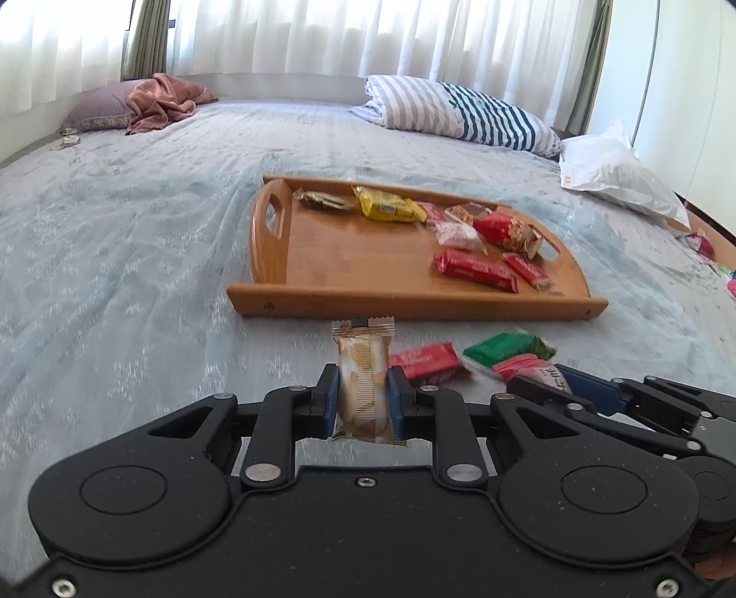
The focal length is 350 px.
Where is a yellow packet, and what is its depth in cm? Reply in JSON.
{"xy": [389, 205], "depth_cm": 38.9}
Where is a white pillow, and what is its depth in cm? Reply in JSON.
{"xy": [612, 175], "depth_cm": 82.4}
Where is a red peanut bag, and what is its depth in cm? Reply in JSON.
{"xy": [506, 232], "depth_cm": 37.8}
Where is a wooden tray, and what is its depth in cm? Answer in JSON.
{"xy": [350, 272], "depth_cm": 30.0}
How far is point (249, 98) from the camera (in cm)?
137.1
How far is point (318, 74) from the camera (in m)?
1.365
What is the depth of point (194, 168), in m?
0.491
